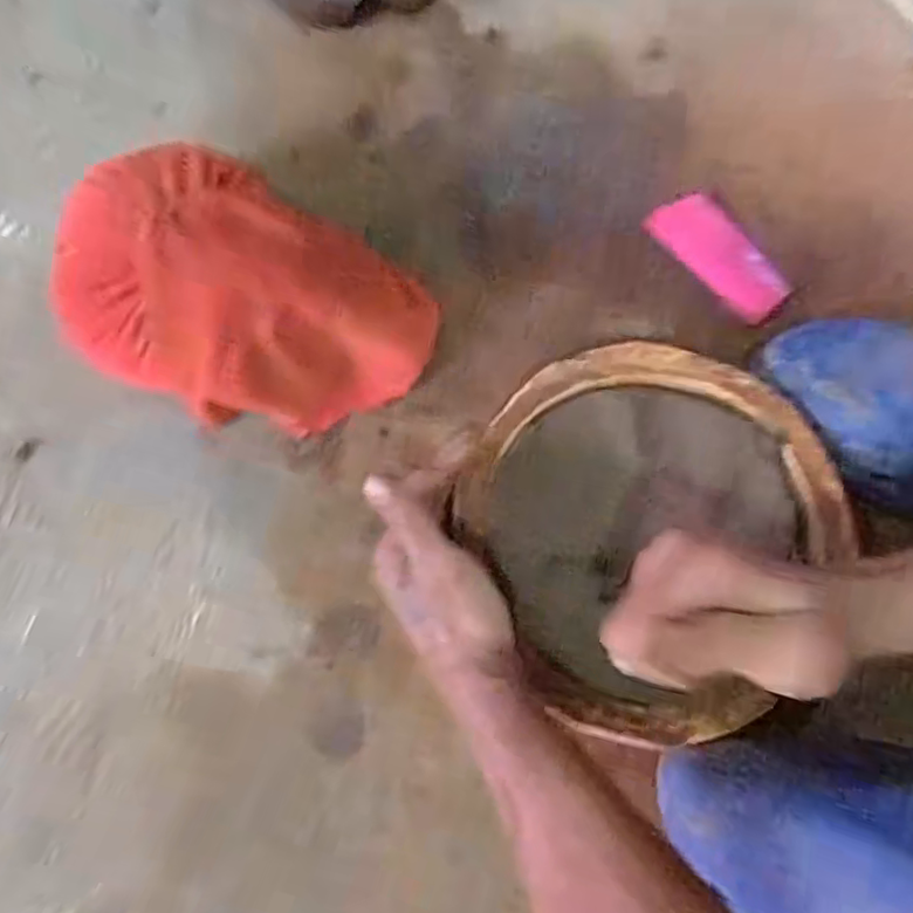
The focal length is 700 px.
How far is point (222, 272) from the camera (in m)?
0.41
